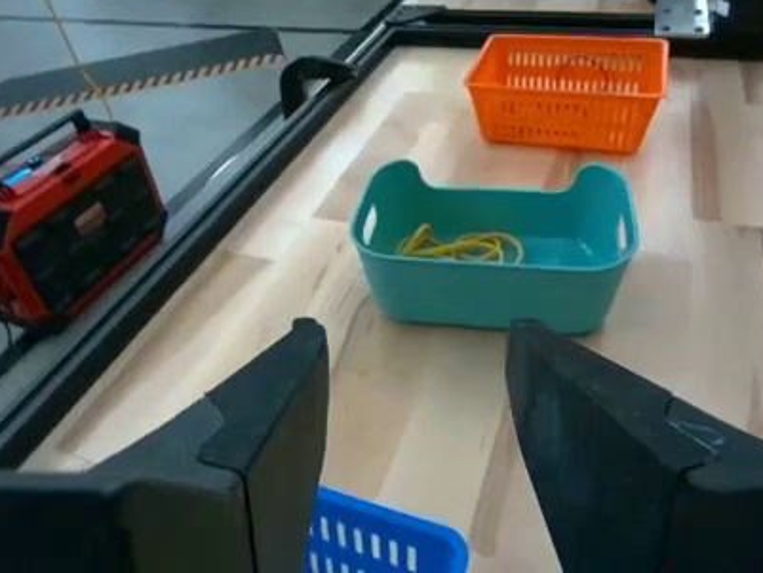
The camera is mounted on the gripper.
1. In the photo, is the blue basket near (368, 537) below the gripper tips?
yes
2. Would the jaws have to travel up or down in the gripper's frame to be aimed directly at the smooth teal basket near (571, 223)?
down
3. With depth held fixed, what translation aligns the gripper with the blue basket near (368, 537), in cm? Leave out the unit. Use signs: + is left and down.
[0.9, 12.6]
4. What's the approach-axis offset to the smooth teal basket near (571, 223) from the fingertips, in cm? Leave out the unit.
27.0
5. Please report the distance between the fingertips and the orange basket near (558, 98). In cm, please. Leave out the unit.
41.4
